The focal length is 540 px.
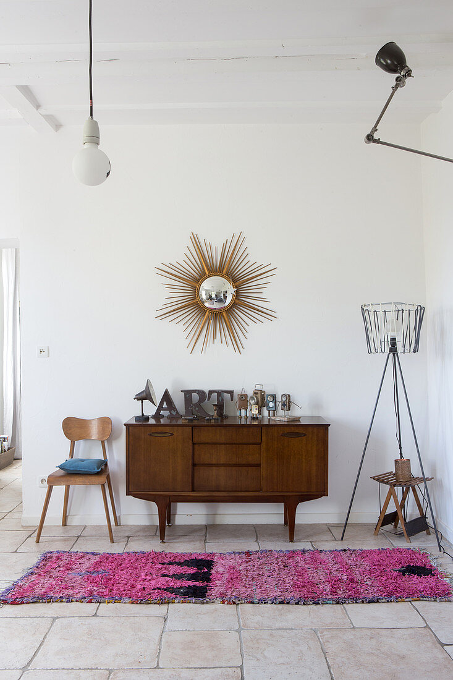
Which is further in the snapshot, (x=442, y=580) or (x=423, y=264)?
(x=423, y=264)

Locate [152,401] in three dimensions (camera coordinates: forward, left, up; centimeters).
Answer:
(364, 50, -41)

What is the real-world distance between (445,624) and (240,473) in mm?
1411

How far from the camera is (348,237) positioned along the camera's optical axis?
3.89m

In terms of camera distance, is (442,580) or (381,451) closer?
(442,580)

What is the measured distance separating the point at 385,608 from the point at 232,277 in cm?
228

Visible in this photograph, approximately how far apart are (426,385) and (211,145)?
2.31 m

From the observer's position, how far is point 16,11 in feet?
8.47

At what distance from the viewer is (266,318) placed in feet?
12.8

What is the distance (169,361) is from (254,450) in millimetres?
910

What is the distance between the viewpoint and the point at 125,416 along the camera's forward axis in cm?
388

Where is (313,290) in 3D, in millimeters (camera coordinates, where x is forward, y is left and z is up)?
(3891, -621, 353)

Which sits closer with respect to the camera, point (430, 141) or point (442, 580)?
point (442, 580)

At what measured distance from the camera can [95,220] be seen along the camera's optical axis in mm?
3895

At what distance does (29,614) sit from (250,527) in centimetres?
163

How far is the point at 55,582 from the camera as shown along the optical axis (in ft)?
9.46

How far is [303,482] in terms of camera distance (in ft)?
11.3

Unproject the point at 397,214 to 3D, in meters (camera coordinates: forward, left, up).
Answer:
(3.89, -1.22, 0.90)

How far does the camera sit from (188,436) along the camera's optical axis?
346cm

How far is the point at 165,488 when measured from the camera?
3461mm

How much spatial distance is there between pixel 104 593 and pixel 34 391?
1.64m
